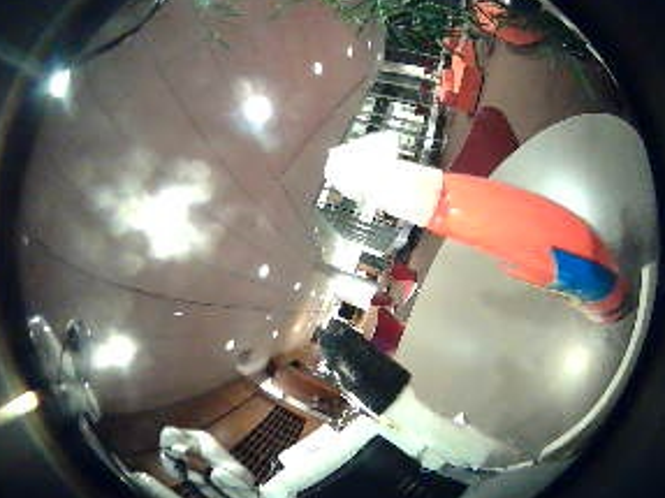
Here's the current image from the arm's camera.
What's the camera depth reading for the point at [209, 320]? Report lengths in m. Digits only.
2.52

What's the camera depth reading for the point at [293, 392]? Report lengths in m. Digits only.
4.29

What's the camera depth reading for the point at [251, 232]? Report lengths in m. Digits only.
2.93

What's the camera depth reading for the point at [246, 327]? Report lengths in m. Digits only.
3.58

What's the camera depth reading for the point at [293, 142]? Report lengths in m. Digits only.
2.99

